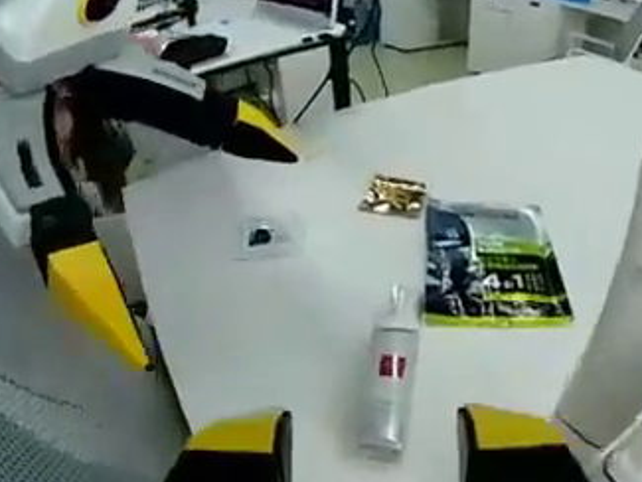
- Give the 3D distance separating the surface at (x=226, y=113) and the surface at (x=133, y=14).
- 3.1 inches
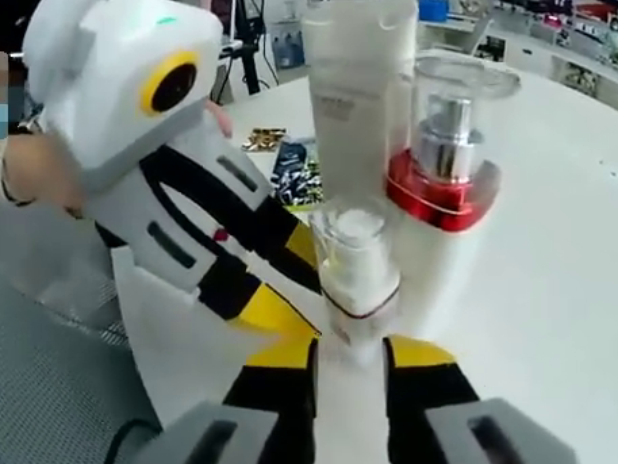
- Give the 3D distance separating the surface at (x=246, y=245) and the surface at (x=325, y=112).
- 3.2 inches
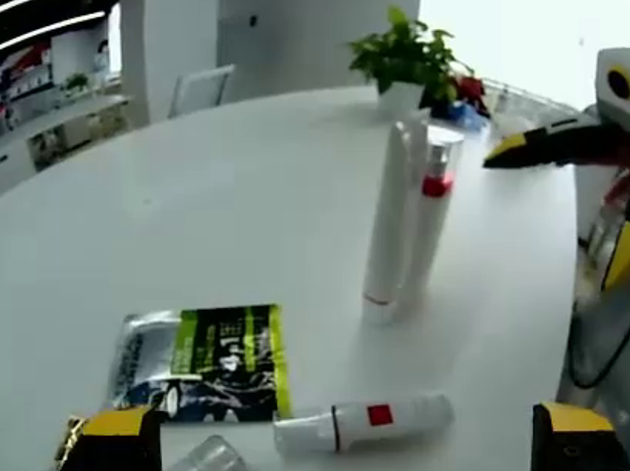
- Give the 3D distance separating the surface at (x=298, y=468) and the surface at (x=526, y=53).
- 99.6 inches
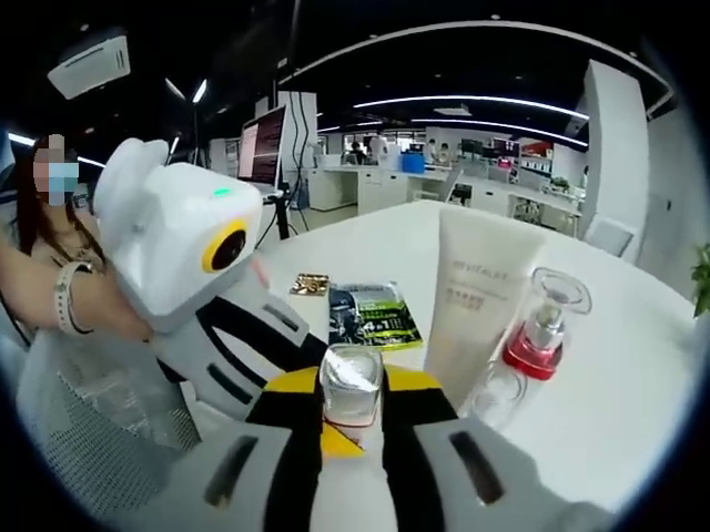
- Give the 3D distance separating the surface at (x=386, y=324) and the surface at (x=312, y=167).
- 151.2 inches
